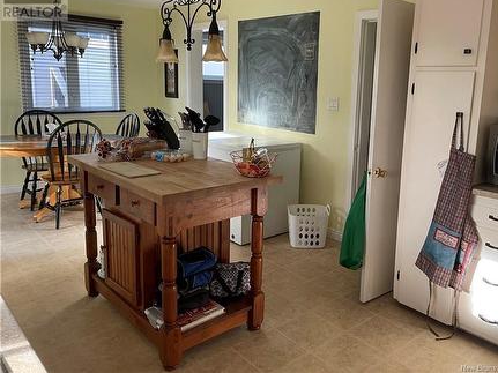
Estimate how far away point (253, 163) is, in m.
2.203
